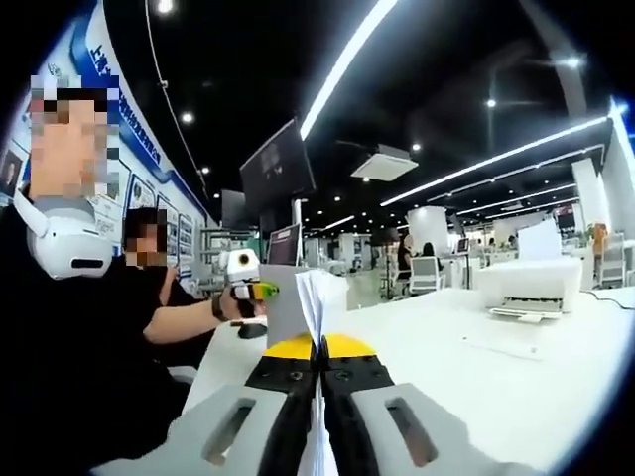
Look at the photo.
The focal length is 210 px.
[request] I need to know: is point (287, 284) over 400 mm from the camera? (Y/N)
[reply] N
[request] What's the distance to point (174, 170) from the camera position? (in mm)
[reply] 2747 mm from the camera.
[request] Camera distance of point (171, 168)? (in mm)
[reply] The depth is 2603 mm.
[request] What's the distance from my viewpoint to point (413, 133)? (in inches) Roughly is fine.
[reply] It's roughly 110 in from the lens.
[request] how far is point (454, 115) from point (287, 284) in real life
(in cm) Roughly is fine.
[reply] That's roughly 337 cm.
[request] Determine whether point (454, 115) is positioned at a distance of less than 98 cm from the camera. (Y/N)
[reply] N
